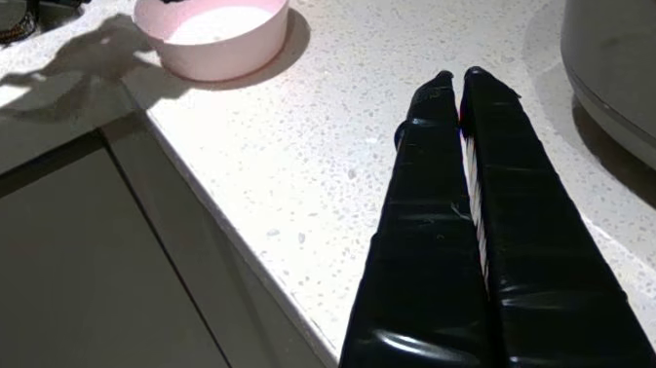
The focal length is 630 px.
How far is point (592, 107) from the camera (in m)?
0.37
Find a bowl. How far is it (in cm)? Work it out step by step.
Pixel: (246, 1)
Edges: (134, 19), (287, 19)
Size in the image = 287 - 134 = 153 px
Actual size: about 12.0 cm
Distance = focal length * actual size / size in the image = 630 * 12.0 / 153 = 49.4 cm
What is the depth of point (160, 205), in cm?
61.0
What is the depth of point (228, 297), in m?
0.76
